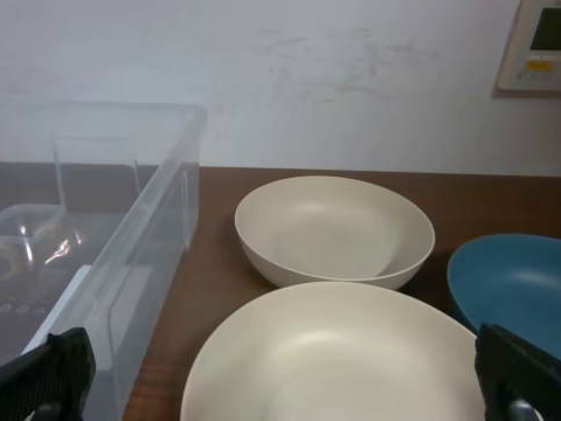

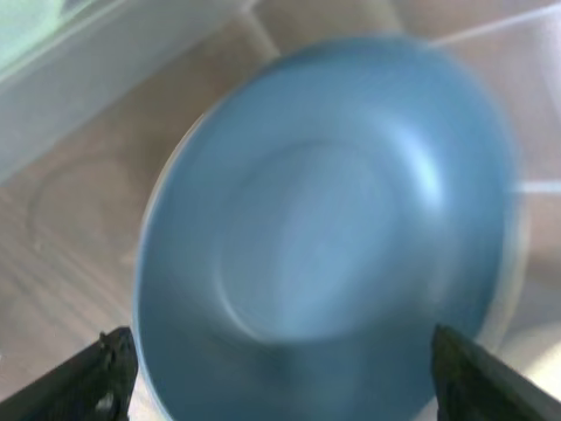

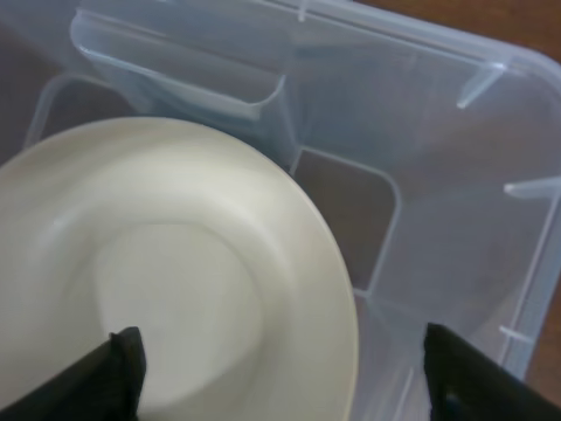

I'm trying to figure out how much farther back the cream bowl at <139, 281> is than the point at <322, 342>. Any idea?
~4.6 centimeters
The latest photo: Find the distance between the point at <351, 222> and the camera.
~23.9 centimeters
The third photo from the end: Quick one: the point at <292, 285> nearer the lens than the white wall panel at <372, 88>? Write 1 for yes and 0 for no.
1
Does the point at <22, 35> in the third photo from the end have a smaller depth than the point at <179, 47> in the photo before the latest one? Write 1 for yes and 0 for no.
0
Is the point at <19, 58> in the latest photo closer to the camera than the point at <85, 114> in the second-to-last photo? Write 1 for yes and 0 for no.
0
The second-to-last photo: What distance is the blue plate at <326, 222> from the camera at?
~21.2 centimeters
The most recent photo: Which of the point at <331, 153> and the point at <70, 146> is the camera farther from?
The point at <331, 153>
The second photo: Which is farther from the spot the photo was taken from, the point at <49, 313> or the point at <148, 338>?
The point at <49, 313>
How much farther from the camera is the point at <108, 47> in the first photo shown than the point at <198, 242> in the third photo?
32.0 centimeters
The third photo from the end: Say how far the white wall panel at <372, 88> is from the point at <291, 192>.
~21.9 centimeters
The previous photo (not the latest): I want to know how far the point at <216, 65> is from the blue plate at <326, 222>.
~10.6 centimeters
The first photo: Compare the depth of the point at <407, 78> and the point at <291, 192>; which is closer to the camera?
The point at <291, 192>
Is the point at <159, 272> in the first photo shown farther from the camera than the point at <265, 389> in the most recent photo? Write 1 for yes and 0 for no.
1
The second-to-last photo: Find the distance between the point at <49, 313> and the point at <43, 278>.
~1.9 centimeters
